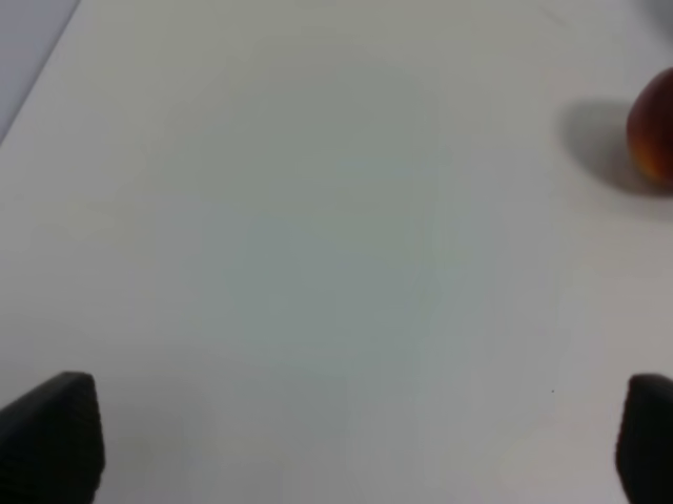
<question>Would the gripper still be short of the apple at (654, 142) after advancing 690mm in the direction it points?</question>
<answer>no</answer>
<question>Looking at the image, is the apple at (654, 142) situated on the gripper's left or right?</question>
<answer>right</answer>
